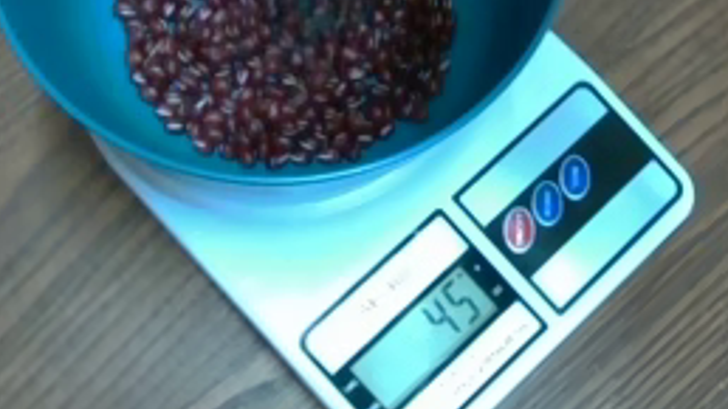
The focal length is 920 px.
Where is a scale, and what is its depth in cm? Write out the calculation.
Location: (413, 275)
Endpoints: (252, 320), (562, 45)
Size in the image = √((562 − 252)² + (320 − 45)²) = 414 px
Physical size ≈ 14.9 cm
Distance from the camera = focal length × physical size / size in the image = 920 × 14.9 / 414 = 33.1 cm
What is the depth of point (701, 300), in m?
0.336
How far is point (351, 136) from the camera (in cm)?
29.7
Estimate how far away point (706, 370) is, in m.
0.329
